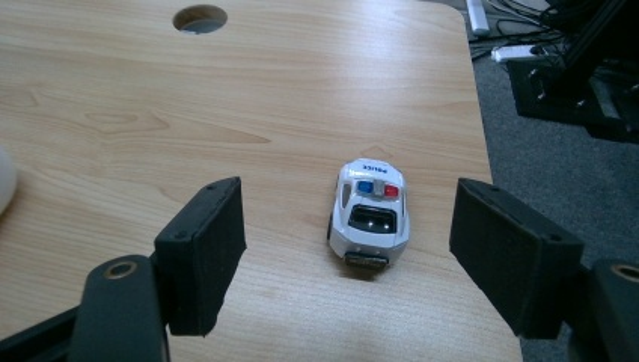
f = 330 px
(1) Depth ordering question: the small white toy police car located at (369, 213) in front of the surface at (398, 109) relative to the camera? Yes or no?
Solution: Yes
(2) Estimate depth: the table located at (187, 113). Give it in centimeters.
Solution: Around 23.7 centimeters.
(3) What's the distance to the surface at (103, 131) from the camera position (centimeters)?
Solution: 22.4 centimeters.
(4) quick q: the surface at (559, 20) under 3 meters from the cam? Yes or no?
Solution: Yes
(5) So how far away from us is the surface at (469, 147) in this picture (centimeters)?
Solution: I'd say 23.2 centimeters.
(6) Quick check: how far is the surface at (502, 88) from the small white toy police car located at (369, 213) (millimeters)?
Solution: Around 1315 millimeters.
